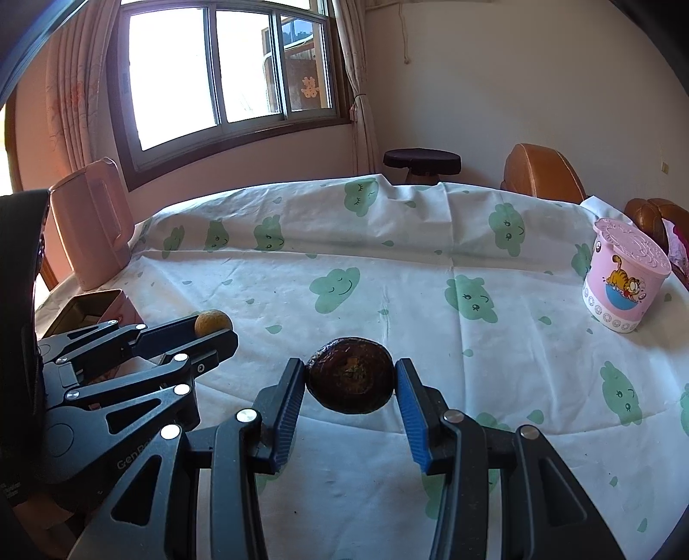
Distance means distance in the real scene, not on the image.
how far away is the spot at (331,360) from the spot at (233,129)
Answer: 1566 mm
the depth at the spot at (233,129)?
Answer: 1171 mm
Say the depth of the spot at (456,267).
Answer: 253 mm
